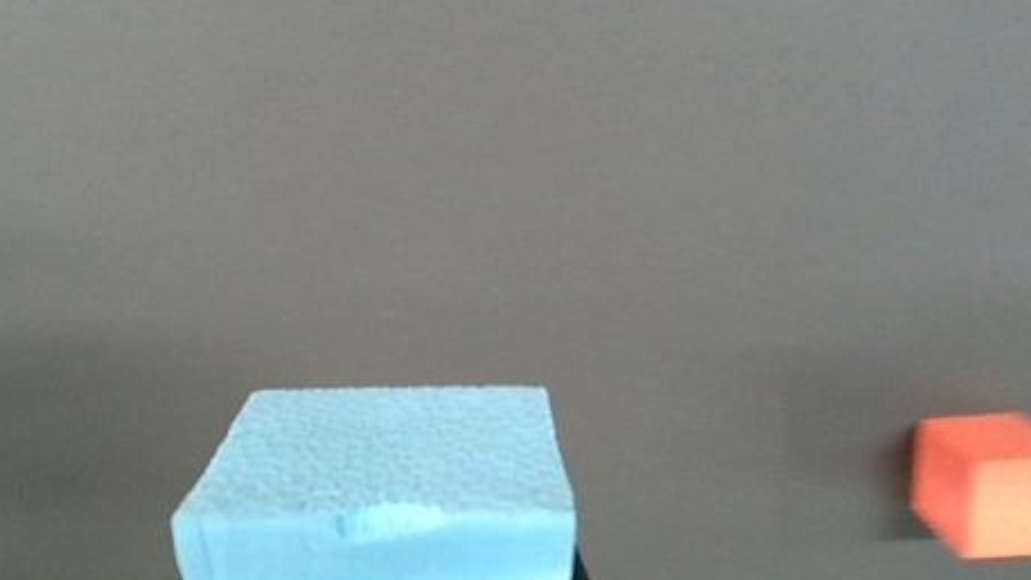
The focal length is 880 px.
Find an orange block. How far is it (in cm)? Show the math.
Location: (996, 475)
Edges: (998, 414), (998, 556)
Size in pixels = 556 - 414 = 142 px
Real size ≈ 8.6 cm
Distance from the camera = focal length * real size / size in pixels = 880 * 8.6 / 142 = 53.3 cm
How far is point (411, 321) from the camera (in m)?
0.540
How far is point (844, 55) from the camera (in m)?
0.498
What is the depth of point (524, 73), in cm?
50.4
